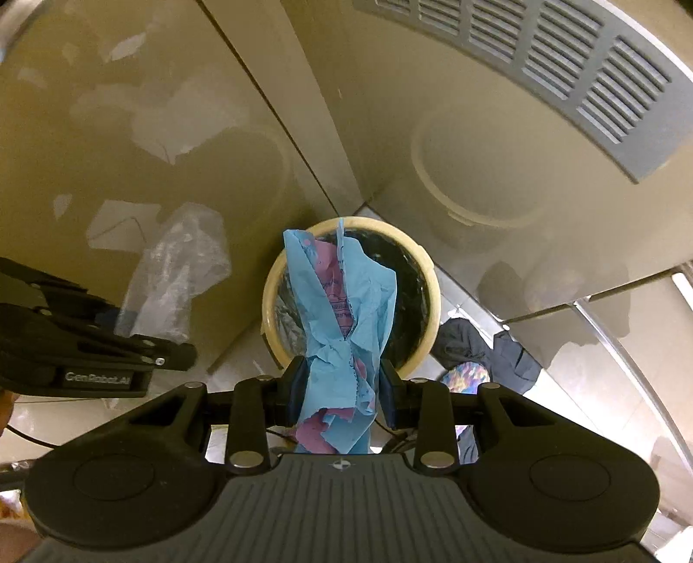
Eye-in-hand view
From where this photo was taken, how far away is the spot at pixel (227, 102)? about 27.8 cm
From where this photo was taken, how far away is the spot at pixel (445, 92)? about 20.6 cm
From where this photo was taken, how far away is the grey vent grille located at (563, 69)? about 10.7 cm
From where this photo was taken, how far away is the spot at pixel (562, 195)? about 19.3 cm
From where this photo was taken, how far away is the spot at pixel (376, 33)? about 19.3 cm
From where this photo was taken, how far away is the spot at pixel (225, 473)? about 5.3 cm
